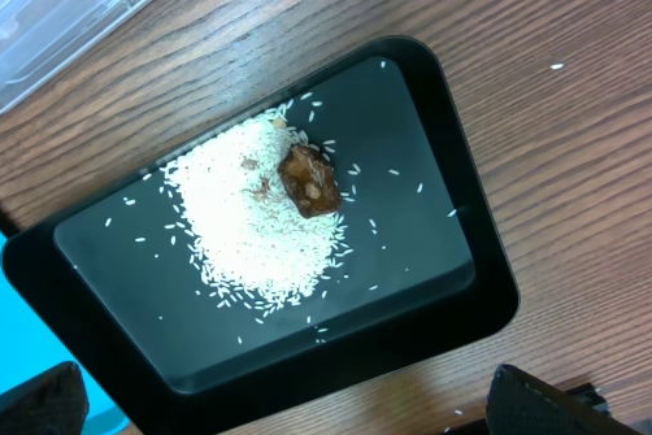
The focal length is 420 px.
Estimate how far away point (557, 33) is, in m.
0.228
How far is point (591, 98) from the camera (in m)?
0.240
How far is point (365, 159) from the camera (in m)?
0.256
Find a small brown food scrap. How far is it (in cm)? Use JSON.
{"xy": [307, 173], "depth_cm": 23.9}
